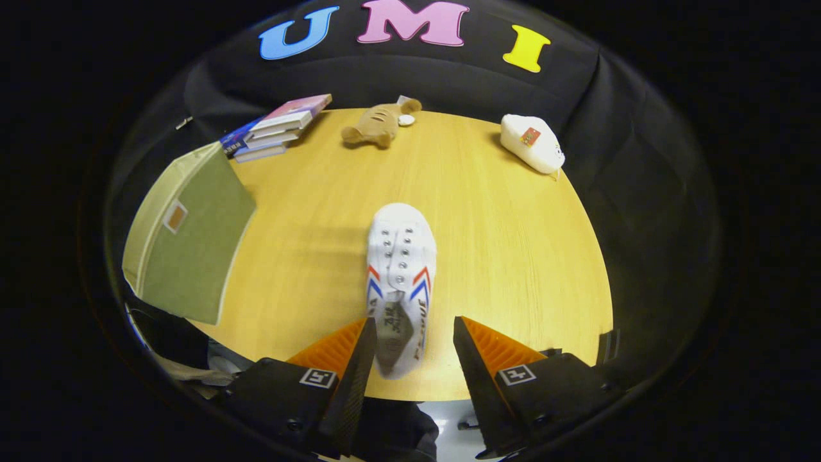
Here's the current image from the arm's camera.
(1) Give me the width of the white shoe at [401, 269], please.
Solution: about 6.9 cm
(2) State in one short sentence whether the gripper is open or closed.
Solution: The gripper is open.
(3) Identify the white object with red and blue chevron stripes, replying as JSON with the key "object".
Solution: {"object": "shoe"}
(4) Which would the camera see as farther away: the wooden table at [512, 256] or the white shoe at [401, 269]?
Solution: the wooden table
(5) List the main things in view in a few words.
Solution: Shoe, table, green box, books, two soft toys, colored letters, gripper
